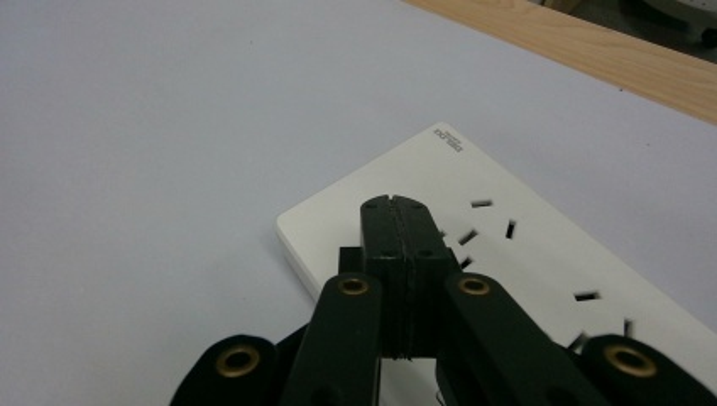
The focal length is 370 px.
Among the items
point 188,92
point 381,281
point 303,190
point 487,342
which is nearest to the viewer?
point 487,342

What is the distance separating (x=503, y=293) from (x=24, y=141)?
0.252 metres

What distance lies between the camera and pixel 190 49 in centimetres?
24.4

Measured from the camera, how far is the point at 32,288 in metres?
0.149

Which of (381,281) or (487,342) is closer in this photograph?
(487,342)

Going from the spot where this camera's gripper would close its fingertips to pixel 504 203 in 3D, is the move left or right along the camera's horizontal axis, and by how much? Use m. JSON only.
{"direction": "right", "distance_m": 0.045}

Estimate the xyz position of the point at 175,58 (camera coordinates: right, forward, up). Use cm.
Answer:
(-11.9, 23.8, 9.4)

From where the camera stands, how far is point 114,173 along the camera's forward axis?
18.3 cm

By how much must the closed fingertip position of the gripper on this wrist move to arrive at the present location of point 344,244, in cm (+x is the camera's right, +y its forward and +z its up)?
(-1.4, 1.4, -0.8)

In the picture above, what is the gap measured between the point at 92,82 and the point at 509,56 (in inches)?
10.23

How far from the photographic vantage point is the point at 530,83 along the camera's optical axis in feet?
0.686

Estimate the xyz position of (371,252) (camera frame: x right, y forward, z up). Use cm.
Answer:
(0.3, 7.9, -1.1)

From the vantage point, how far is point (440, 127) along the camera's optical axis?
15.7 cm

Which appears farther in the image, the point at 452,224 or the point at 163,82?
the point at 163,82

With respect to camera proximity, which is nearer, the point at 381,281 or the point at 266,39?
the point at 381,281

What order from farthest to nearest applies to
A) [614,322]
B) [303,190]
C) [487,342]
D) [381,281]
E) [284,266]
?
[303,190] > [284,266] > [614,322] > [381,281] > [487,342]

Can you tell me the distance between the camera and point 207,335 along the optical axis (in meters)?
0.135

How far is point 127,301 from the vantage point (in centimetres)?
14.4

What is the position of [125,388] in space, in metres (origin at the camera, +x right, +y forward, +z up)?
(-0.080, 0.126, -0.064)

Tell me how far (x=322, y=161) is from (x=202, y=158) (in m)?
0.062

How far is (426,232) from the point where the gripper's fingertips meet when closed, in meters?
0.028

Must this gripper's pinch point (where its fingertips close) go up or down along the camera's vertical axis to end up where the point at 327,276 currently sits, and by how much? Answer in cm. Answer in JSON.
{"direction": "down", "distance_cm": 1.8}

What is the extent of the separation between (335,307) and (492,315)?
2.7cm

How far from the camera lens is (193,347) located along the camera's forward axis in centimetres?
13.3

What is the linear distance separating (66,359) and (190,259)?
0.053 meters

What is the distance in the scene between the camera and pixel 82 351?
0.438ft

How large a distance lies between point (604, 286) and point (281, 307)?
0.110 metres
